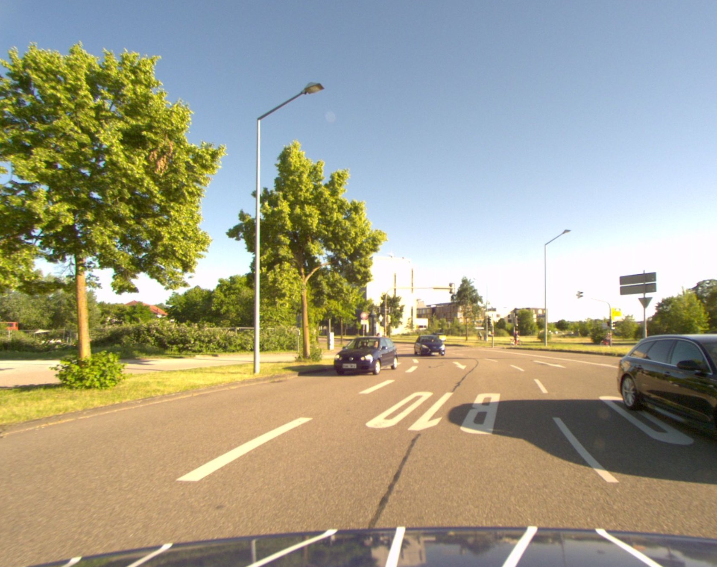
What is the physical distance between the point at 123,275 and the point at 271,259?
20.1 ft

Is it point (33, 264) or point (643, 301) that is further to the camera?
point (643, 301)

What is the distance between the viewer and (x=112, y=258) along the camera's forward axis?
973cm

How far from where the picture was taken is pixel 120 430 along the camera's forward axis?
719 cm

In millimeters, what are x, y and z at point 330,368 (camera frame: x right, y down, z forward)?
(-1138, 3761, 17003)

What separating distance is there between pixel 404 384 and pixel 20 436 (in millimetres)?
8811

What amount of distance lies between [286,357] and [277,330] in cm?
811

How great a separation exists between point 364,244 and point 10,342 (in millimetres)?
24035

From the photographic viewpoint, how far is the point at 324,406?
8.78 m

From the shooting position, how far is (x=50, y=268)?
12.2m

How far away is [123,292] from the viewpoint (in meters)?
12.9

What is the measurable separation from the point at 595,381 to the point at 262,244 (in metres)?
14.3

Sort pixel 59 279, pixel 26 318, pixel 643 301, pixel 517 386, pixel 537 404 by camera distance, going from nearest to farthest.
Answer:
pixel 537 404 → pixel 517 386 → pixel 59 279 → pixel 643 301 → pixel 26 318

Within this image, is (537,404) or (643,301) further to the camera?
(643,301)

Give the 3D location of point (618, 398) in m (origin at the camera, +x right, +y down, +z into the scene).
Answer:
(5.32, 2.30, 7.14)

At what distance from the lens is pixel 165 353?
2541 cm

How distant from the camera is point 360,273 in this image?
21.2 meters

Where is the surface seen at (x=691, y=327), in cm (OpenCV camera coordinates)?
(4194, 532, 4407)

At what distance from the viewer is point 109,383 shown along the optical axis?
10.5 m

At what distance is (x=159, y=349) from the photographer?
27.5 m

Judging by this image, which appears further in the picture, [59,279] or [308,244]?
[308,244]

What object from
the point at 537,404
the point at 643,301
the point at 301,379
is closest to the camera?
the point at 537,404

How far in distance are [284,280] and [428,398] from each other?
8.96m
